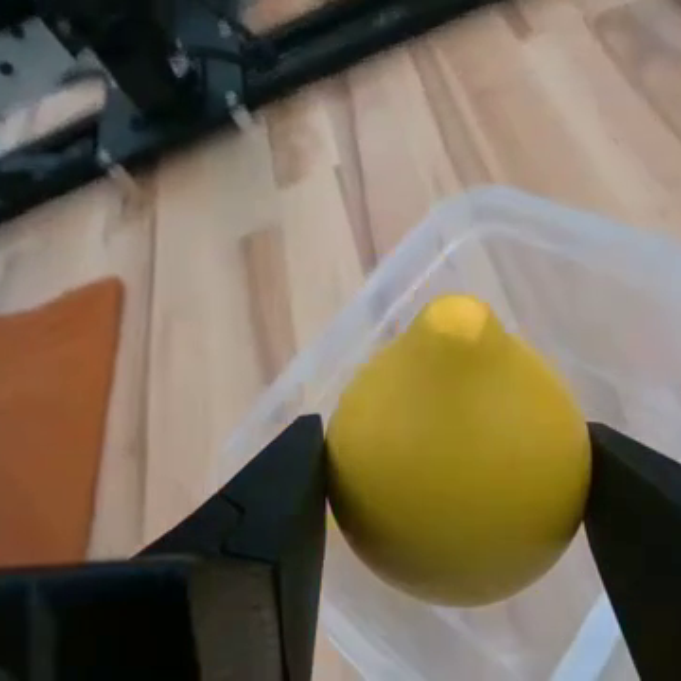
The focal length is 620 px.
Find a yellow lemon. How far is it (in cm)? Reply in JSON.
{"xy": [456, 454], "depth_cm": 8.2}
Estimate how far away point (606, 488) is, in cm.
9.8
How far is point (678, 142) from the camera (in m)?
0.322
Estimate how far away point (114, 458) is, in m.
0.330
